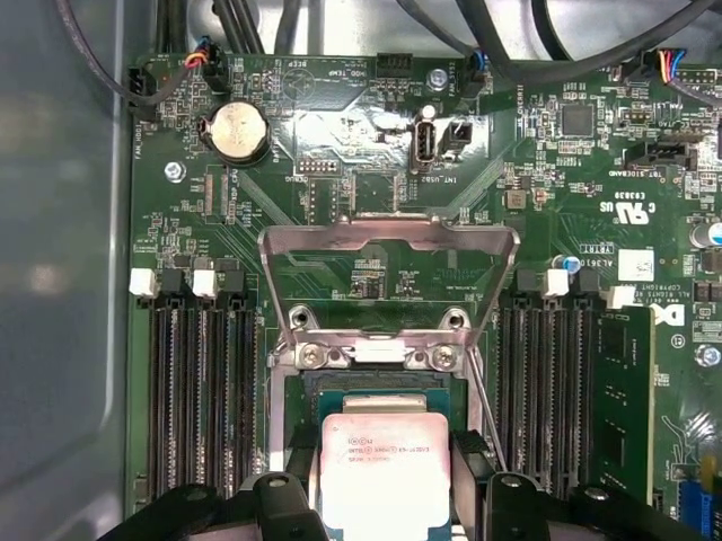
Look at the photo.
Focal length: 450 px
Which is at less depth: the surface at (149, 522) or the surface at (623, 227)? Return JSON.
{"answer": "surface at (149, 522)"}
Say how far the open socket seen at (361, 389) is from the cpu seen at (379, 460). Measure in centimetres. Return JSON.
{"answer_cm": 2.4}
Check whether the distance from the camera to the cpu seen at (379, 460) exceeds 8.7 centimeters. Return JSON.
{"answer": true}
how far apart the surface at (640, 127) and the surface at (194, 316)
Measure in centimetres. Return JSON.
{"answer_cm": 17.7}
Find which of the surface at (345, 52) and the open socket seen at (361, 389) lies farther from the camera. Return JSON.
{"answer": "surface at (345, 52)"}
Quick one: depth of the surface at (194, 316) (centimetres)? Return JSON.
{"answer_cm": 15.8}
